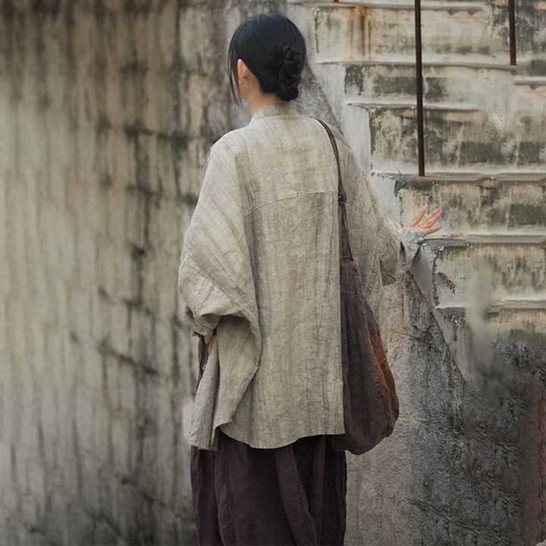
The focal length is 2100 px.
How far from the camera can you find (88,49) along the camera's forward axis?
33.0 feet

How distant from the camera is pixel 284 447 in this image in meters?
5.00

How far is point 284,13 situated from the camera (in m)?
7.36

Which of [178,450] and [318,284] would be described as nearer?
[318,284]

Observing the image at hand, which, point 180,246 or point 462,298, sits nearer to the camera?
point 462,298

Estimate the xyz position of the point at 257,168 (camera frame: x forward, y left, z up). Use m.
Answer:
(4.86, 0.04, 0.24)

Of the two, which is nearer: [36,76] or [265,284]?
[265,284]

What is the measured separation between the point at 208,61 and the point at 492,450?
3215 millimetres

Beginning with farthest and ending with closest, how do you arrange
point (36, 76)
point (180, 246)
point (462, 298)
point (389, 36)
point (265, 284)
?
point (36, 76) > point (180, 246) > point (389, 36) > point (462, 298) > point (265, 284)

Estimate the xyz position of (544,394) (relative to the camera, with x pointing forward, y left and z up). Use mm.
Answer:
(5445, -706, -316)

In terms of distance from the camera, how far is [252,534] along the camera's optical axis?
5016 millimetres

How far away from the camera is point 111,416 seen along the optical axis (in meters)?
10.5

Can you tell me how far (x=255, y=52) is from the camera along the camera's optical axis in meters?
4.84

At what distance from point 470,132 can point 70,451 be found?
487 centimetres

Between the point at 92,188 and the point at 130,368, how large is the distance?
93cm

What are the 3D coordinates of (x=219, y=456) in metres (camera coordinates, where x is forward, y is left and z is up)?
(5.10, 0.13, -0.45)

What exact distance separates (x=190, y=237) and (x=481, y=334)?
3.68 feet

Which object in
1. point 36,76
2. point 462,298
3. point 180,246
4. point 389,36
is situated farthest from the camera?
point 36,76

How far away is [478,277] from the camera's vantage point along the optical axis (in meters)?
5.96

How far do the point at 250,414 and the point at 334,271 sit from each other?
0.39 meters

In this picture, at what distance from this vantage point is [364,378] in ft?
16.5

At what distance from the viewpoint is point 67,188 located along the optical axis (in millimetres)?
10711

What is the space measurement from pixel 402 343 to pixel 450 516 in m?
0.56
